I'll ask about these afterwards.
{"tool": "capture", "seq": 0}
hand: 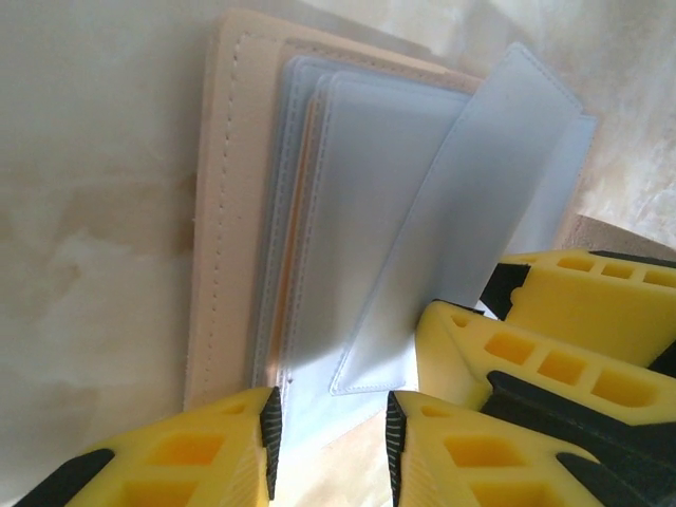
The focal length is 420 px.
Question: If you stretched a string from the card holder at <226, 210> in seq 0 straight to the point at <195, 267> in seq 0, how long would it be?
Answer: around 1.3 centimetres

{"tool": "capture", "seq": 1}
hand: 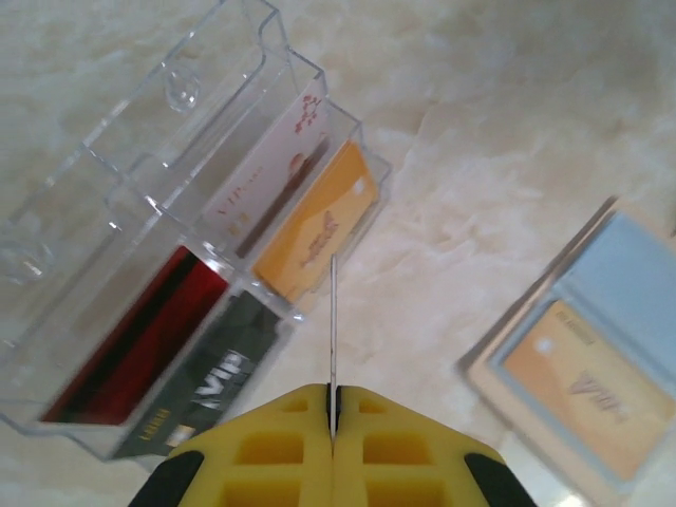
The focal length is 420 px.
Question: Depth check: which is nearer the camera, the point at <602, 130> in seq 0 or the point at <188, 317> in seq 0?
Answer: the point at <188, 317> in seq 0

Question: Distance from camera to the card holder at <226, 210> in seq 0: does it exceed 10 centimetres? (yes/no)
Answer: no

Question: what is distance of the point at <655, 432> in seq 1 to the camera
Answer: around 22.3 centimetres

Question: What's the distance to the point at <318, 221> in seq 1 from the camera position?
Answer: around 21.8 centimetres

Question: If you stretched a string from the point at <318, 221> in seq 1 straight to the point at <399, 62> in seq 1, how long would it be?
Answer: around 14.9 centimetres

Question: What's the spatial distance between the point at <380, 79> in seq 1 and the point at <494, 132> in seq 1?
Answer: around 8.6 centimetres

